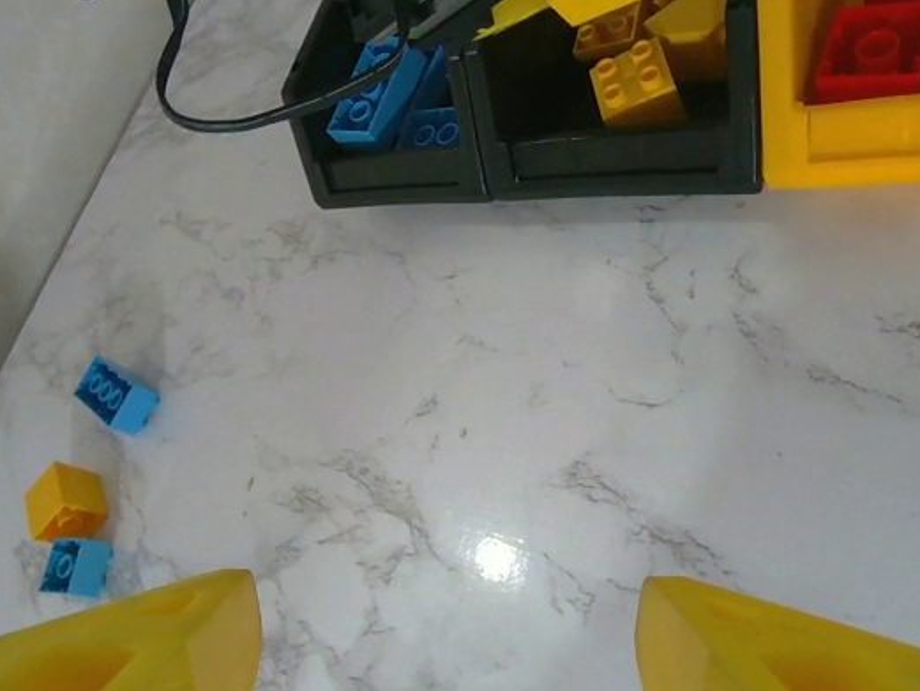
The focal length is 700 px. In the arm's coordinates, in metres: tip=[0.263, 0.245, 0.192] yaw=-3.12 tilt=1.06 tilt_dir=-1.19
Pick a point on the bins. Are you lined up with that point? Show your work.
Bins: at (622, 174)
Where the gripper would land if it went straight down: (739, 688)
Error right in the image ≈ -0.002 m
Error up in the image ≈ 0.189 m
Image right, in the arm's axes = (cos(yaw), sin(yaw)) = (cos(-3.12), sin(-3.12)) = (-1.000, -0.022)
Image up, in the arm's axes = (-sin(yaw), cos(yaw)) = (0.022, -1.000)
Move = error right · image right + error up · image up = -0.002 · (-1.000, -0.022) + 0.189 · (0.022, -1.000) = (0.006, -0.189) m
Target = tip + move = (0.263, 0.245) + (0.006, -0.189) = (0.269, 0.056) m
Distance to move = √(0.006² + (-0.189)²) = 0.189 m
Lined up (within 0.02 m)? 0.189 ≥ 0.02, so no
